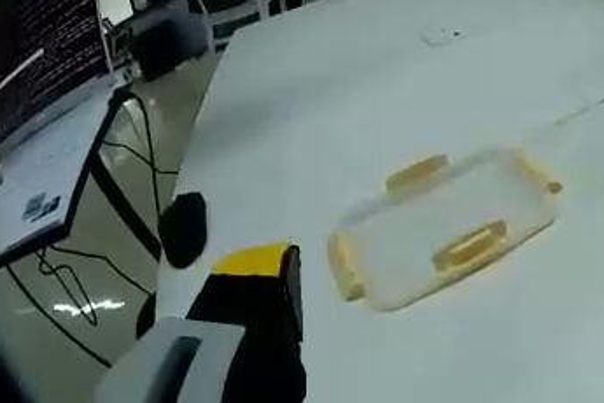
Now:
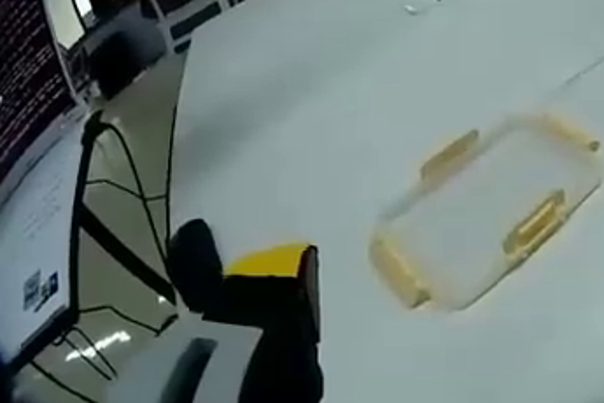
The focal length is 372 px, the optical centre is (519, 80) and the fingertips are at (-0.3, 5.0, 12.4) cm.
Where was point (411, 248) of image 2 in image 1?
[359, 249]
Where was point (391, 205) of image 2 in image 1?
[355, 210]
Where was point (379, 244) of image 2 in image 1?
[334, 241]
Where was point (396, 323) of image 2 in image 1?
[331, 310]
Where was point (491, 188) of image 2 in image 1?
[447, 210]
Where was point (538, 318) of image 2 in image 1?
[455, 334]
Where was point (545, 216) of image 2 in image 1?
[480, 242]
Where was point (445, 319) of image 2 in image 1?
[374, 317]
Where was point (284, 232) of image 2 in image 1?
[269, 219]
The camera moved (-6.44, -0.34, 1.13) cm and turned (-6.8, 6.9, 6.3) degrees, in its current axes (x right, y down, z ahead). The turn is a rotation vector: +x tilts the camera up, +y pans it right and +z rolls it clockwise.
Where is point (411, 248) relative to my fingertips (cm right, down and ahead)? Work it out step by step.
In image 1: (359, 249)
Lens distortion: too large to triangulate
Depth ≈ 25.7 cm
Right of the camera ≈ -8.3 cm
Down from the camera ≈ 12.9 cm
From the fingertips = (right, down, depth) - fingertips = (-8.3, 12.9, 25.7) - (-0.3, 5.0, 12.4) = (-8.0, 7.9, 13.3) cm
If I closed now, would that point be between the fingertips? no
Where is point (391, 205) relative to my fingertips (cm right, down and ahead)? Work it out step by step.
In image 1: (355, 210)
Lens distortion: too large to triangulate
Depth ≈ 29.0 cm
Right of the camera ≈ -10.9 cm
Down from the camera ≈ 10.6 cm
From the fingertips = (right, down, depth) - fingertips = (-10.9, 10.6, 29.0) - (-0.3, 5.0, 12.4) = (-10.6, 5.6, 16.6) cm
If I closed now, would that point be between the fingertips? no
